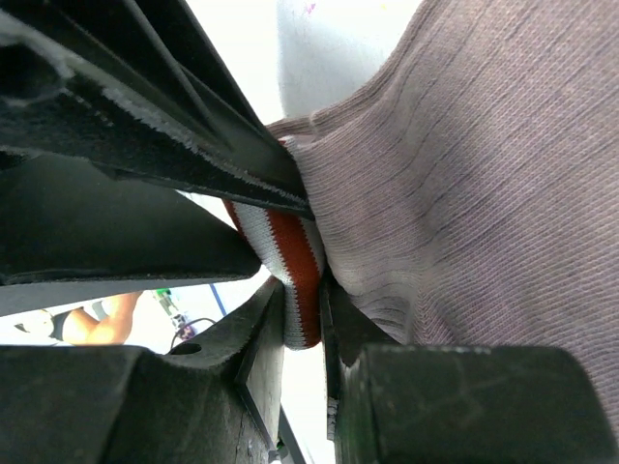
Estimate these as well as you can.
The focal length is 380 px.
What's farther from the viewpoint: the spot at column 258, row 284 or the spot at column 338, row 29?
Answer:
The spot at column 258, row 284.
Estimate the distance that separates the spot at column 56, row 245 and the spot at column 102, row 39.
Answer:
1.8 in.
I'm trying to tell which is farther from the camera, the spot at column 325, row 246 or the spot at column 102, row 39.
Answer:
The spot at column 325, row 246.
